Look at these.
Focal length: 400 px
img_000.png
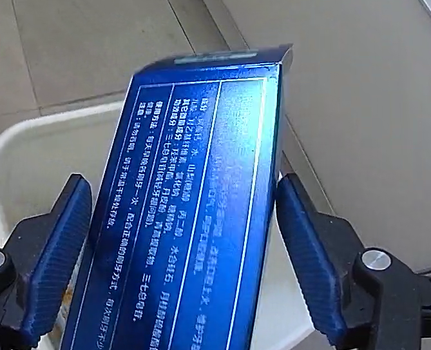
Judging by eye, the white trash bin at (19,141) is 24.8 cm from the camera.
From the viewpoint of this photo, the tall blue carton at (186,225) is 11.0 cm away.
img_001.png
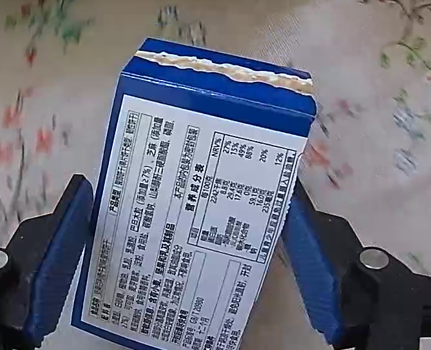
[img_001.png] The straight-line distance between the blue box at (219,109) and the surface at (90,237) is 5.1 cm.
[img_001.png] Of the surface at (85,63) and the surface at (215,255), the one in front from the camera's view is the surface at (215,255).
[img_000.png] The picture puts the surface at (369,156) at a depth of 51.4 cm.
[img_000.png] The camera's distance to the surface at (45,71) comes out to 55.1 cm.
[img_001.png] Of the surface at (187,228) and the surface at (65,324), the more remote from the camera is the surface at (65,324).
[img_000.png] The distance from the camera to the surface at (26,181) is 27.5 cm.
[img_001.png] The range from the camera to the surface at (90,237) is 10.9 cm.
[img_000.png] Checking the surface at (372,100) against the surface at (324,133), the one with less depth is the surface at (372,100).
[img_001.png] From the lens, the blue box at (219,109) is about 9.8 cm away.
